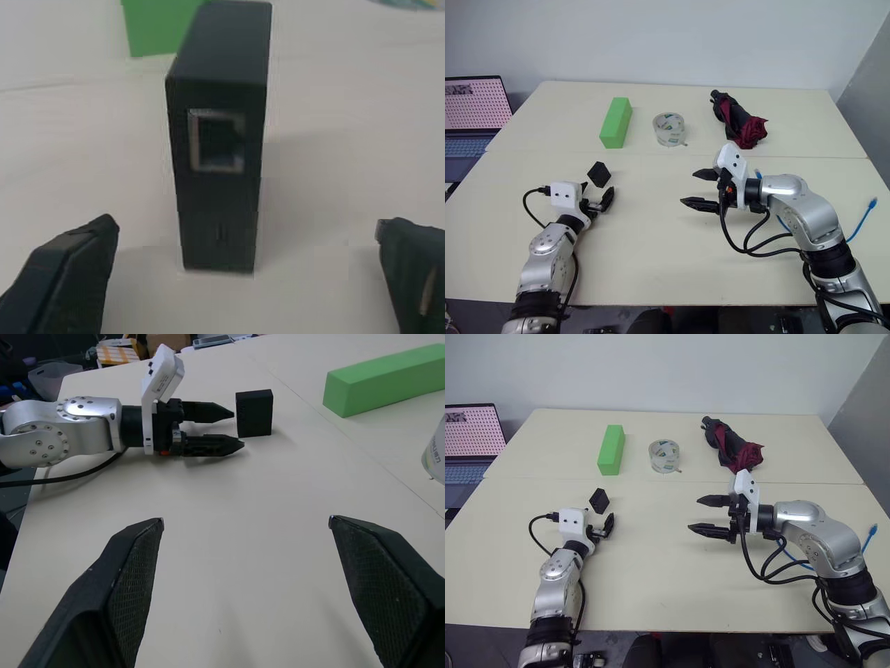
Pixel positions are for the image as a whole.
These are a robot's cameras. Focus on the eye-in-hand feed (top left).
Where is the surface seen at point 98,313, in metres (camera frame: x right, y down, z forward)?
(-0.025, 0.030, 0.083)

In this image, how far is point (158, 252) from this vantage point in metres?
0.115

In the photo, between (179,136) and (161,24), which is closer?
(179,136)

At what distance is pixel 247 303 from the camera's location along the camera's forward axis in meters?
0.102

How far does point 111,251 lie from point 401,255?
6.4 cm

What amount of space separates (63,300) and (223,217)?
0.146 ft

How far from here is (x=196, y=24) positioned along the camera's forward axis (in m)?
0.103

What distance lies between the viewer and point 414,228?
0.090 metres

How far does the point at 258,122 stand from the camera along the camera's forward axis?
0.085 m

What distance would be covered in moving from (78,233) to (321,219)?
0.223ft

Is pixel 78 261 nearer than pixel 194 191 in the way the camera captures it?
Yes

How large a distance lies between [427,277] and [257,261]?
4.6cm

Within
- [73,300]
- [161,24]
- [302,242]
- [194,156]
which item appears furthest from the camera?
[161,24]

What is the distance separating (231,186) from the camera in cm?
9.4

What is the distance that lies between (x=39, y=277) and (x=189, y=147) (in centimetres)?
3.9

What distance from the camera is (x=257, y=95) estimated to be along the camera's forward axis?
0.268 feet

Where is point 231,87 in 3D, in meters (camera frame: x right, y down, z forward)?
(0.002, -0.015, 0.082)

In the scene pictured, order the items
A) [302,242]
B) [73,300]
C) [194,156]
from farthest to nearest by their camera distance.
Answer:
[302,242] → [194,156] → [73,300]

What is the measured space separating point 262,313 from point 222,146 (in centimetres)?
4.2

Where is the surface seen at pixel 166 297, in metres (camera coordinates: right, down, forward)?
(-0.014, 0.033, 0.104)

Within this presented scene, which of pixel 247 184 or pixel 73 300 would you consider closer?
pixel 73 300

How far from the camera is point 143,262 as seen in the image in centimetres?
11.2

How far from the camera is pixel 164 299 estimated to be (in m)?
0.104
